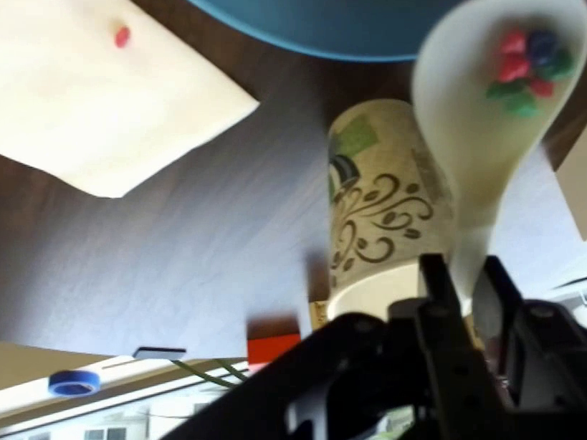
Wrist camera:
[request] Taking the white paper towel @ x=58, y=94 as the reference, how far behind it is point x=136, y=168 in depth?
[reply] 5.2 cm
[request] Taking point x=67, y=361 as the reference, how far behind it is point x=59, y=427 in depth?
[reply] 21.0 cm
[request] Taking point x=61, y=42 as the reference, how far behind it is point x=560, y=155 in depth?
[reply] 12.8 cm
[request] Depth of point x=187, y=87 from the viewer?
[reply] 27.9 cm
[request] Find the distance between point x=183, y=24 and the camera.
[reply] 24.9 cm
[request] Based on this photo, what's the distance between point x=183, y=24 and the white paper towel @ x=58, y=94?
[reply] 7.6 cm
